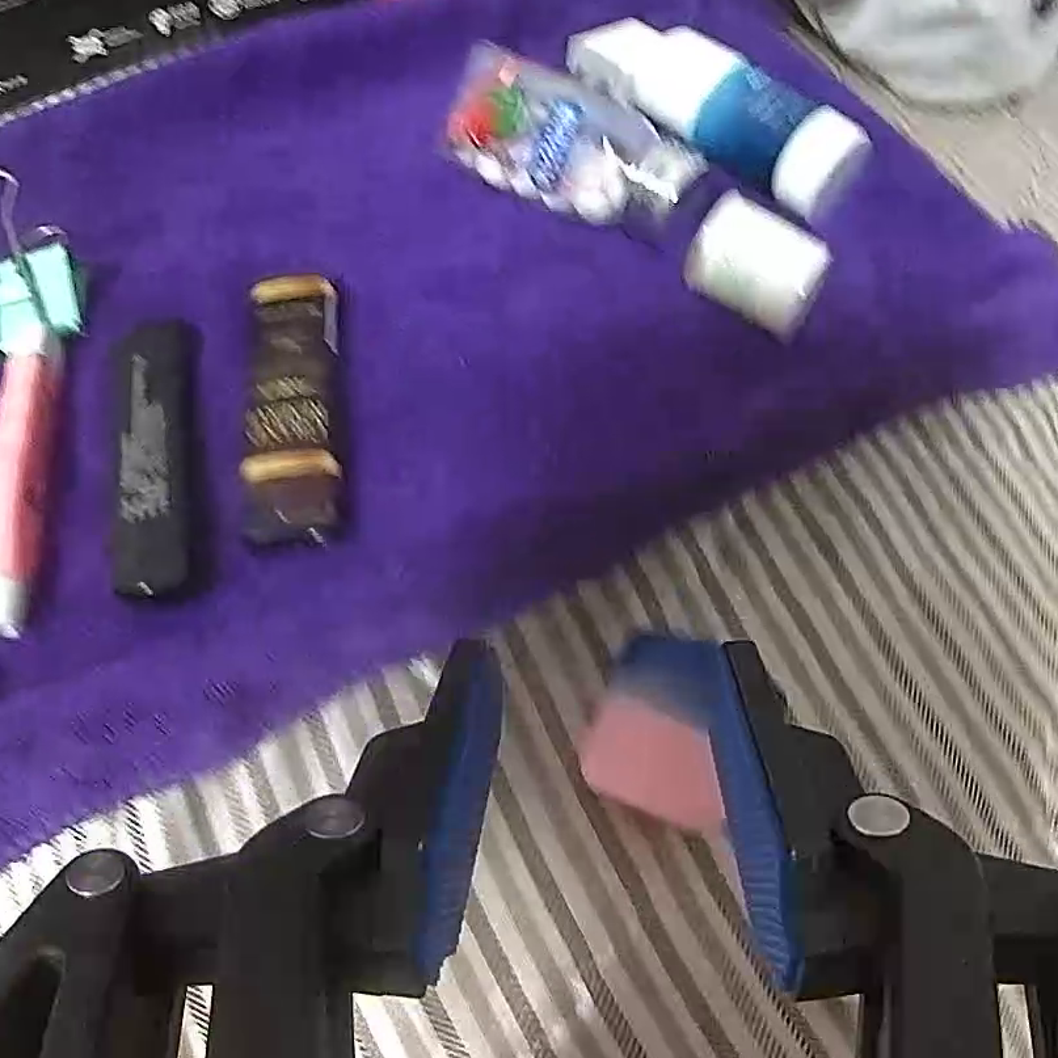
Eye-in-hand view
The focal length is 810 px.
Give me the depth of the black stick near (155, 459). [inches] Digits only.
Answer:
7
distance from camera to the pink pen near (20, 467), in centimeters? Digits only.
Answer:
16
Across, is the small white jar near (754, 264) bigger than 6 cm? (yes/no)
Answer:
No.
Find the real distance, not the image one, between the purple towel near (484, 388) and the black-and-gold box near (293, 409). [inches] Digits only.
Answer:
2
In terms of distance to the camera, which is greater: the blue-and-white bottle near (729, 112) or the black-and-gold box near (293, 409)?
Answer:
blue-and-white bottle
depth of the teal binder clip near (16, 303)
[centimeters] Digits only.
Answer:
19
